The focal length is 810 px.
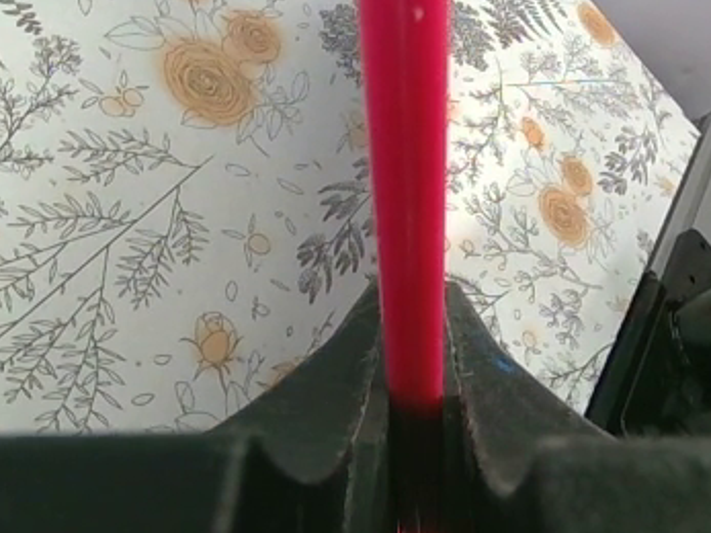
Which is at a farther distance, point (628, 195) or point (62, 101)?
point (628, 195)

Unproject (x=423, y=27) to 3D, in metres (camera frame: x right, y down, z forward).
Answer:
(0.005, -0.018, 0.060)

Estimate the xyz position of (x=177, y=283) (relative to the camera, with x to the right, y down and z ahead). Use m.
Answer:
(-0.063, 0.006, 0.297)

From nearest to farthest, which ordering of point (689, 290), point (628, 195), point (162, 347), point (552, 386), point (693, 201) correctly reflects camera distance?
point (162, 347), point (552, 386), point (689, 290), point (628, 195), point (693, 201)

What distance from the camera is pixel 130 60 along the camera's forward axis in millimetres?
326

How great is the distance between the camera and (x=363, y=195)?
0.371m

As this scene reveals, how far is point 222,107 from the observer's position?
343mm

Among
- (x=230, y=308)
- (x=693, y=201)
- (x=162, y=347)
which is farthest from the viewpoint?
(x=693, y=201)

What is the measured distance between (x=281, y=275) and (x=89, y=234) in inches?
2.98

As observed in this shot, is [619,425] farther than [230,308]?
Yes

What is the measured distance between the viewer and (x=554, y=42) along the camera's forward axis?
0.541 meters

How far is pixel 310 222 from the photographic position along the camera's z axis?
34.6 centimetres

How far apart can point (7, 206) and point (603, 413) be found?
287 mm

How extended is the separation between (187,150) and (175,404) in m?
0.103

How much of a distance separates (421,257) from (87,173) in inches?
9.51

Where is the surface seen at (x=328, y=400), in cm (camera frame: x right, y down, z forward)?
(-0.3, 1.5, 9.1)

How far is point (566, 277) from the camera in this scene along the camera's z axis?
1.421ft

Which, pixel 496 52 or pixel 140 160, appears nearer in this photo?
pixel 140 160

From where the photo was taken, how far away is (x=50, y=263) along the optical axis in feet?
0.900

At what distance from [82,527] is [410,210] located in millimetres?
46

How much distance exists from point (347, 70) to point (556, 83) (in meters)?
0.182

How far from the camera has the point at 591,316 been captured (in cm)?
43.1

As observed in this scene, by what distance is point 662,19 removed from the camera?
63.8 centimetres
